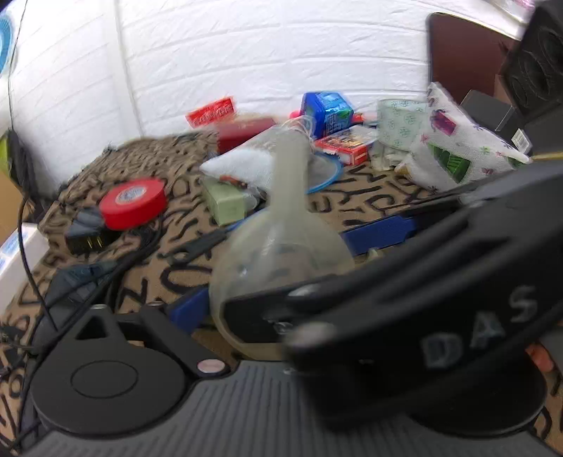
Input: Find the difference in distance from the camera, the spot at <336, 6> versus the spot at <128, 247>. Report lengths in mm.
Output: 170 millimetres
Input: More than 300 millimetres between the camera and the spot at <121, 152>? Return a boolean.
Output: true
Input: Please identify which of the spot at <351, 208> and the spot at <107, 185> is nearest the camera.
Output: the spot at <351, 208>
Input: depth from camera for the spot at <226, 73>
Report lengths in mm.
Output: 423 millimetres
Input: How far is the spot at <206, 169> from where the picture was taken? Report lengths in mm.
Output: 210 millimetres
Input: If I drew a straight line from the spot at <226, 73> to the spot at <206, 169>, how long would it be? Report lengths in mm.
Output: 324 millimetres
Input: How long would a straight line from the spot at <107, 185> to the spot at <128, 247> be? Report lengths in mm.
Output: 173 millimetres
